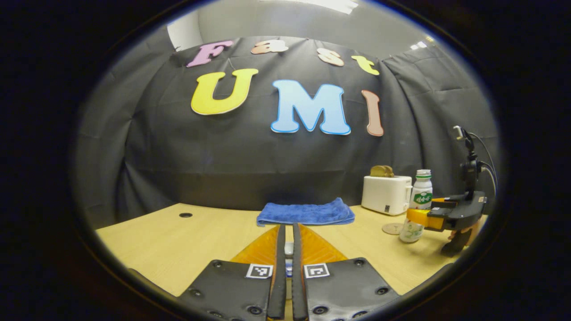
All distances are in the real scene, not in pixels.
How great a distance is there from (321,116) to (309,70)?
342 millimetres

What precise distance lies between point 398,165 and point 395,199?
1.243 feet

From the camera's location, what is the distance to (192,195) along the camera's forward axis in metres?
0.555

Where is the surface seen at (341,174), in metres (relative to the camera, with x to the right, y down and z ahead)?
(0.247, 0.049, 0.600)

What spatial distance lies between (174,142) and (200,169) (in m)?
0.224

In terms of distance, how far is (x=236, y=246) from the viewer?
28.4 centimetres

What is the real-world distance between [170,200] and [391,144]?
1246 mm

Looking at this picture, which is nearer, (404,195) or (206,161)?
(404,195)

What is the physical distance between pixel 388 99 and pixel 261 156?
2.918ft

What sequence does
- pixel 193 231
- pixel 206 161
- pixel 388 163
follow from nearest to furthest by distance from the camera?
pixel 193 231 → pixel 206 161 → pixel 388 163

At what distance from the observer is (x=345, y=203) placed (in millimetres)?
603

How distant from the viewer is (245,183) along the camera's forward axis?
1.865 ft

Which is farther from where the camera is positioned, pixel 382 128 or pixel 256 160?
pixel 382 128

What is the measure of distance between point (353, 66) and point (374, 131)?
554 millimetres

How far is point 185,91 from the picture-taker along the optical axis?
538 mm

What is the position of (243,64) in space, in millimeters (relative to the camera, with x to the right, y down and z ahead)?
(-242, -647, 597)

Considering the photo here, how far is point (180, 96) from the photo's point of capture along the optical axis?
20.94 inches

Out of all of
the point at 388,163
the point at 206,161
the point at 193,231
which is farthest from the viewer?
the point at 388,163

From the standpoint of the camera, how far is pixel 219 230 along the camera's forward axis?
364mm

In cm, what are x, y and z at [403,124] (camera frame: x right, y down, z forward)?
(74.1, -28.6, 64.0)

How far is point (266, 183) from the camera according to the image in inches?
22.64

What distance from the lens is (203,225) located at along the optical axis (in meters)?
0.376
